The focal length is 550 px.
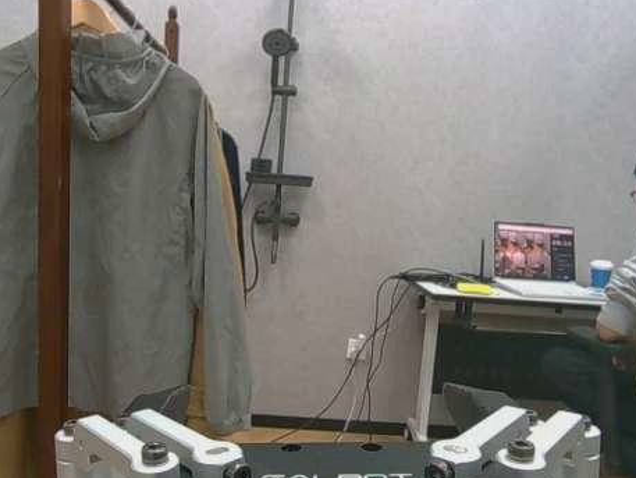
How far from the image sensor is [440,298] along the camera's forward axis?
1.92 metres

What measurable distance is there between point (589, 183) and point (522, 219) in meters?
0.33

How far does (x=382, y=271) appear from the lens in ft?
7.98

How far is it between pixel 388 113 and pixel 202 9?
0.90 m

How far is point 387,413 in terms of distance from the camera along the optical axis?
2459mm

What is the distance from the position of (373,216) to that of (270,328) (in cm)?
66.7

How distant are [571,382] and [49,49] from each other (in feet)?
5.31

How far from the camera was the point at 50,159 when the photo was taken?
853 mm

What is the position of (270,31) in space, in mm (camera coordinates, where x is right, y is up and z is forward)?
(-181, 787, 2122)

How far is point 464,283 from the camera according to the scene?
82.67 inches

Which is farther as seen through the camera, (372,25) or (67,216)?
(372,25)

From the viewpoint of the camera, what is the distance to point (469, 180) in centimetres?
242.8

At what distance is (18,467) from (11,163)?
1.807ft

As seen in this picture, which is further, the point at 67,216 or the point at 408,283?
the point at 408,283

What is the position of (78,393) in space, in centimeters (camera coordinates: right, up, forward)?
(-44.3, -28.6, 97.9)

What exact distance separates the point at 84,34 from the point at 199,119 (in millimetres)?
233

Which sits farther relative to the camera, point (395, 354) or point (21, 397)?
point (395, 354)

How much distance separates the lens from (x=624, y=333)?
4.744 feet

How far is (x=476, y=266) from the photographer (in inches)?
96.64

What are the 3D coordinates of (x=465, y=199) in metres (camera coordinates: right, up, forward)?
(0.640, 0.166, 2.433)

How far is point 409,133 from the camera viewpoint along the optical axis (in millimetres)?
2401
